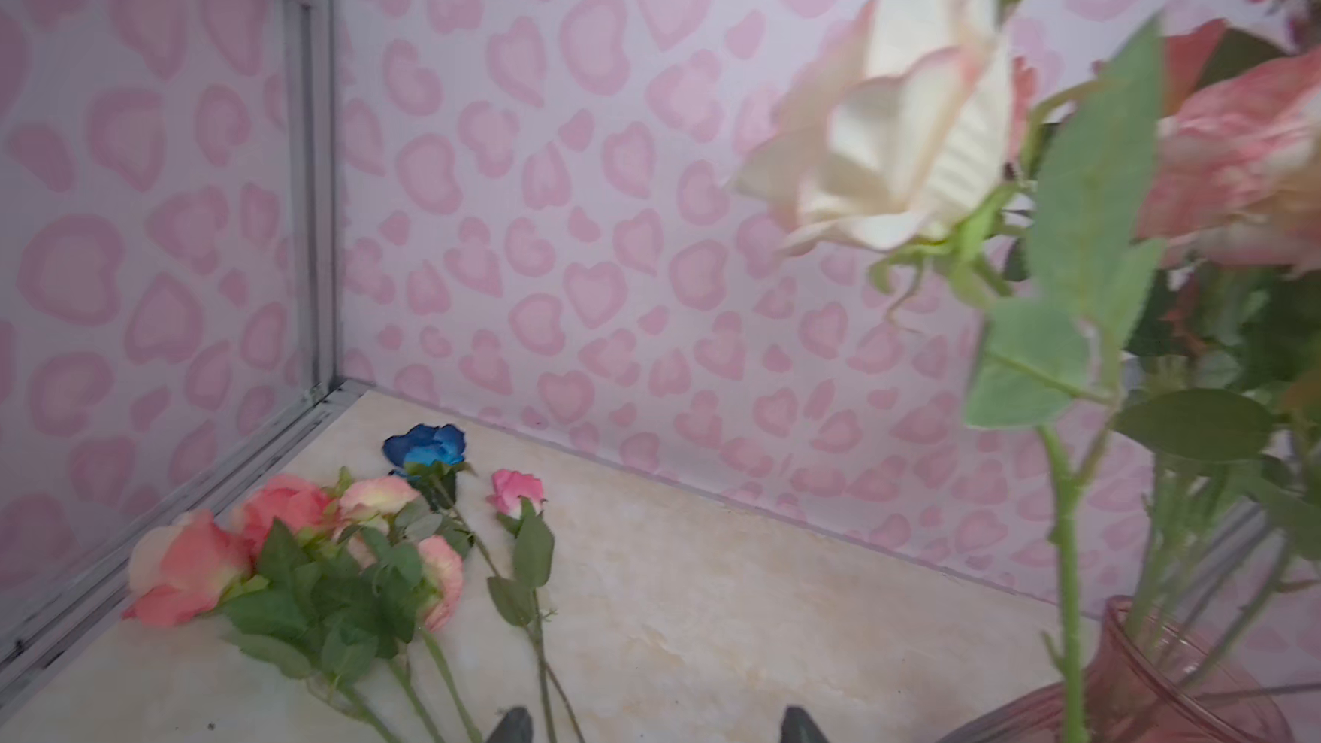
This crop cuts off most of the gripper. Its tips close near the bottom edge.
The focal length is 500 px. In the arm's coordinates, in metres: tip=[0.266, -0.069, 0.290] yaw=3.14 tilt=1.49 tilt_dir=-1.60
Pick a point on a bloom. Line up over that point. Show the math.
Bloom: at (187, 558)
Where the gripper would land: below the image
Gap right in the image ≈ -0.246 m
Gap up in the image ≈ 0.197 m
Image right, in the arm's axes = (cos(yaw), sin(yaw)) = (cos(3.14), sin(3.14)) = (-1.000, 0.002)
Image up, in the arm's axes = (-sin(yaw), cos(yaw)) = (-0.002, -1.000)
Move = gap right × image right + gap up × image up = -0.246 × (-1.000, 0.002) + 0.197 × (-0.002, -1.000) = (0.246, -0.197) m
New position = tip + move = (0.266, -0.069) + (0.246, -0.197) = (0.512, -0.266) m
Distance to move = √(0.246² + (-0.197)²) = 0.315 m
Lined up before the move (within 0.02 m)? 0.315 ≥ 0.02, so no
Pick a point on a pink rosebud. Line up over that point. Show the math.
Pink rosebud: at (438, 555)
Where the gripper would land: below the image
Gap right in the image ≈ -0.098 m
Gap up in the image ≈ 0.243 m
Image right, in the arm's axes = (cos(yaw), sin(yaw)) = (cos(3.14), sin(3.14)) = (-1.000, 0.002)
Image up, in the arm's axes = (-sin(yaw), cos(yaw)) = (-0.002, -1.000)
Move = gap right × image right + gap up × image up = -0.098 × (-1.000, 0.002) + 0.243 × (-0.002, -1.000) = (0.098, -0.243) m
New position = tip + move = (0.266, -0.069) + (0.098, -0.243) = (0.364, -0.312) m
Distance to move = √(0.098² + (-0.243)²) = 0.262 m
Lined up before the move (within 0.02 m)? 0.262 ≥ 0.02, so no
